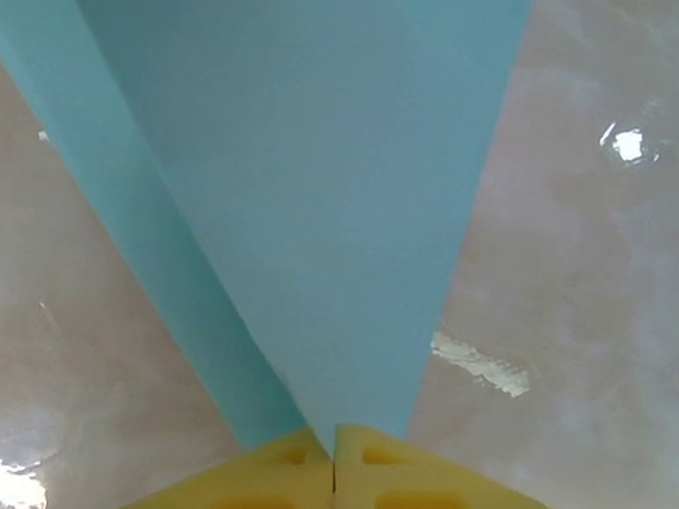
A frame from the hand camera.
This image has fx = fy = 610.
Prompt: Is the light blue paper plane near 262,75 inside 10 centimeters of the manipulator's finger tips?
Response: yes

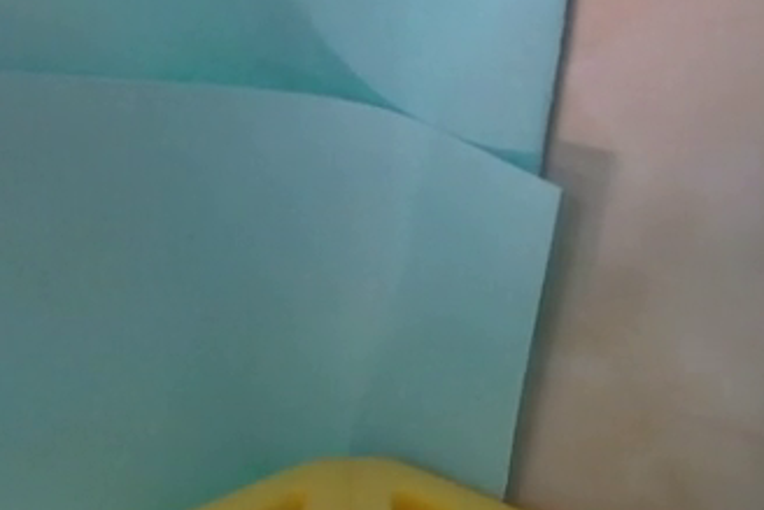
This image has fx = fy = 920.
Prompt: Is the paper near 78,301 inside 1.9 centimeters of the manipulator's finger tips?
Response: no

